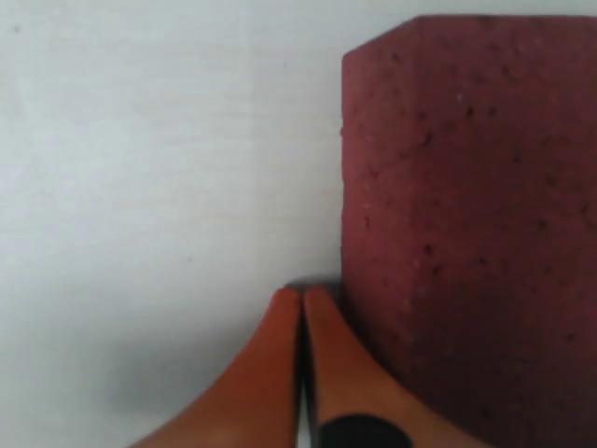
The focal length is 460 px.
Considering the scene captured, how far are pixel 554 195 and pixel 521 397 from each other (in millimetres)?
41

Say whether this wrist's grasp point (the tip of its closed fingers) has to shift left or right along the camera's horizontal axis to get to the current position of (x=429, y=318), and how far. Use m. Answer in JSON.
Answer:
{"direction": "right", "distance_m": 0.023}

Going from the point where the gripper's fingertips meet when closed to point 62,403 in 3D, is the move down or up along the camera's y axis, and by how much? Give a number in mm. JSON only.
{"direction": "down", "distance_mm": 18}

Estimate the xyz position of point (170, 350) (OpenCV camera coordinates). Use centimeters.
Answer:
(-3.3, 3.8, 11.9)

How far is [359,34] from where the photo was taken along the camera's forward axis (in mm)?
115

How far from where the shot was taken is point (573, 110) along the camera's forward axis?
0.084 metres

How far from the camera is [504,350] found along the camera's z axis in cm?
9.0

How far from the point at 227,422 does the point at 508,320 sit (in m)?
0.056

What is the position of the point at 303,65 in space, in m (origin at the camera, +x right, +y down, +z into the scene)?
(0.002, -0.034, 0.113)

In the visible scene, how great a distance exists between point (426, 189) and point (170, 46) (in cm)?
6.7

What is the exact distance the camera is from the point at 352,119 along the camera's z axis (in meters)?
0.108

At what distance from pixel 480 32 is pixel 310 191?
5.5 centimetres

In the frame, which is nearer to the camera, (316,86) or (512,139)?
(512,139)

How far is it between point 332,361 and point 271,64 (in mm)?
70

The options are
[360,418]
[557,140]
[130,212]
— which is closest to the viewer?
[360,418]

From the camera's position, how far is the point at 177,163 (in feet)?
0.366

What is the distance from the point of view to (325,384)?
7.4cm

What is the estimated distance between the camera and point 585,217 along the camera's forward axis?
0.087m

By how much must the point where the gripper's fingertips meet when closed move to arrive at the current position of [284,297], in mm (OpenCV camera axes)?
(-5, -9, -10)

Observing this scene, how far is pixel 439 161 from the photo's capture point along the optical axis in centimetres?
8.3

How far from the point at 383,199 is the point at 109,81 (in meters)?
0.067

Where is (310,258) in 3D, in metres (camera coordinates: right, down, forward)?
(0.003, 0.015, 0.123)

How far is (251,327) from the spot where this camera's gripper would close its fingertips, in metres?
0.014

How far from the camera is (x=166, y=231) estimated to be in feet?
0.373

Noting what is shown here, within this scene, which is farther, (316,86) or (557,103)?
(316,86)

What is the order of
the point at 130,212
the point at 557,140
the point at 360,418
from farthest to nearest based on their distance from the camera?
the point at 130,212, the point at 557,140, the point at 360,418

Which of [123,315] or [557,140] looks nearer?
[557,140]
